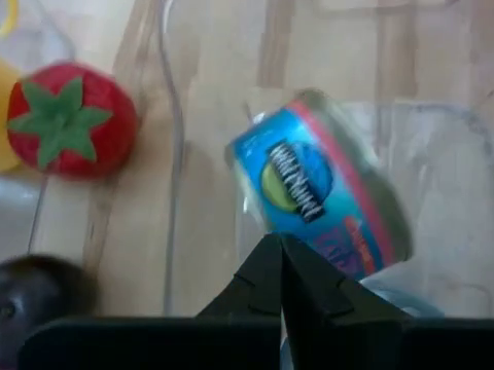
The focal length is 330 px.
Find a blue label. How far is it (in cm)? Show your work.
Pixel: (312, 210)
Edge pixels: (272, 225), (344, 181)
Size in the image = √((344 − 272)² + (225 − 181)²) = 84 px
Actual size ≈ 2.8 cm
Depth = focal length × actual size / size in the image = 330 × 2.8 / 84 = 11.0 cm
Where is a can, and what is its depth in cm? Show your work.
Pixel: (316, 189)
Edge pixels: (269, 116), (375, 271)
Size in the image = √((375 − 269)² + (271 − 116)²) = 188 px
Actual size ≈ 6.7 cm
Depth = focal length × actual size / size in the image = 330 × 6.7 / 188 = 11.8 cm
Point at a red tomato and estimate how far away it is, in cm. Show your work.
Pixel: (113, 133)
Edge pixels: (54, 172), (89, 68)
Size in the image = √((89 − 54)² + (172 − 68)²) = 110 px
Actual size ≈ 5.7 cm
Depth = focal length × actual size / size in the image = 330 × 5.7 / 110 = 17.1 cm
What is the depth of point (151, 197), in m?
0.21
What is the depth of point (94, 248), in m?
0.21
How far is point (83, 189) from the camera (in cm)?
21.7
